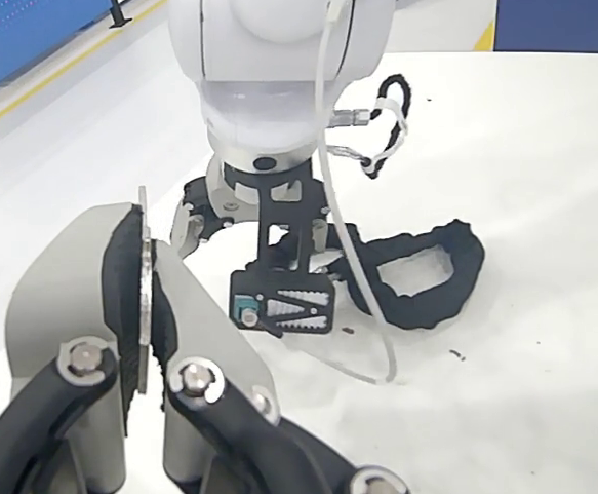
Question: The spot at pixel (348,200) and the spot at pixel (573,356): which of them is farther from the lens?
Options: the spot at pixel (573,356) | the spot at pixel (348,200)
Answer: the spot at pixel (348,200)

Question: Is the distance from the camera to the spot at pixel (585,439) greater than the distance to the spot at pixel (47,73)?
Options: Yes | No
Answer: No

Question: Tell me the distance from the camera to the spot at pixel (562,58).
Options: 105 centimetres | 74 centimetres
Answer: 74 centimetres

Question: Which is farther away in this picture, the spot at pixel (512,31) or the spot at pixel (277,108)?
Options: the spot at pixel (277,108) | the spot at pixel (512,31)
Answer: the spot at pixel (512,31)

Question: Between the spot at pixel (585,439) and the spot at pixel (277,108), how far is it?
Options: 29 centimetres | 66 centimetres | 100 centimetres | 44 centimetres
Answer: 29 centimetres

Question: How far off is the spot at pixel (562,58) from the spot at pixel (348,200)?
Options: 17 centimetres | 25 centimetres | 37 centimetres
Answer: 37 centimetres

